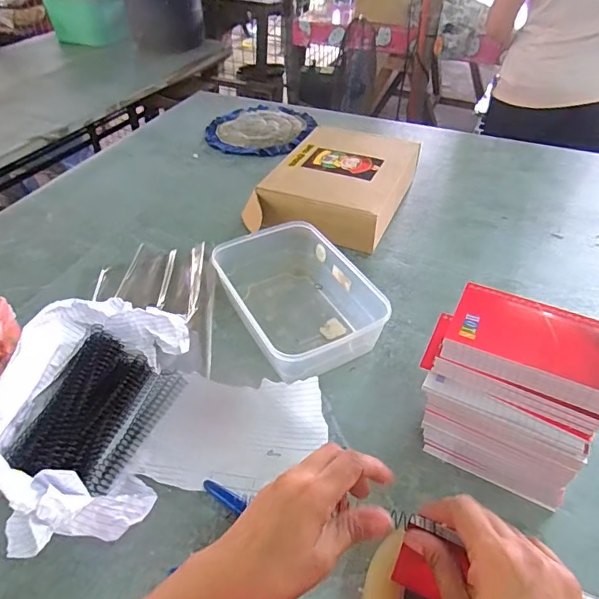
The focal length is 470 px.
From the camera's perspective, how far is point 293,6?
6.690 feet

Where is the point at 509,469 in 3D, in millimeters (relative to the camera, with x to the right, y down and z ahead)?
(197, 160, 439)

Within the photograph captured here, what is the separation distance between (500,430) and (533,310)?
10.9 centimetres

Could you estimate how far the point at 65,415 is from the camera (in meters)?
0.458

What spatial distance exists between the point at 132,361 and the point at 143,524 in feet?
0.601

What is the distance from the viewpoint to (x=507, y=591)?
25.2 centimetres

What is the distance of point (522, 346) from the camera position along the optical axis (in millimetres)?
378

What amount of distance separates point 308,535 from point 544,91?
63.42 inches

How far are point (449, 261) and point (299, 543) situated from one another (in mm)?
565

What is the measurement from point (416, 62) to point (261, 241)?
159.8 cm

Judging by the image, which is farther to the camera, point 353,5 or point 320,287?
point 353,5

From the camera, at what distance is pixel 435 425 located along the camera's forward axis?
45.5 cm

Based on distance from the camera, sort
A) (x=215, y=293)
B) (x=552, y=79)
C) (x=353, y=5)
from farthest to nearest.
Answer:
(x=353, y=5), (x=552, y=79), (x=215, y=293)

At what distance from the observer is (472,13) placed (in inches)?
70.43

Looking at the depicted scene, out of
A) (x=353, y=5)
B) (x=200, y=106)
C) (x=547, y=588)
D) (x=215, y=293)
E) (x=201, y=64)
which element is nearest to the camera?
(x=547, y=588)

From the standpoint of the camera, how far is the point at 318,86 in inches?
68.24

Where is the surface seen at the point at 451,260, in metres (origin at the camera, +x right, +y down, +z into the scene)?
(0.241, -0.062, 0.746)

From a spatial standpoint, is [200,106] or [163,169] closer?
[163,169]

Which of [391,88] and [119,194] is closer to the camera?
[119,194]

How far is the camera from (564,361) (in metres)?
0.364

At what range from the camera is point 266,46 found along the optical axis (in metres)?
2.424

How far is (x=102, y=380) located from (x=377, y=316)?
12.59 inches

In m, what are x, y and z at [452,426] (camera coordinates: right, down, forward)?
(0.145, 0.121, 0.445)
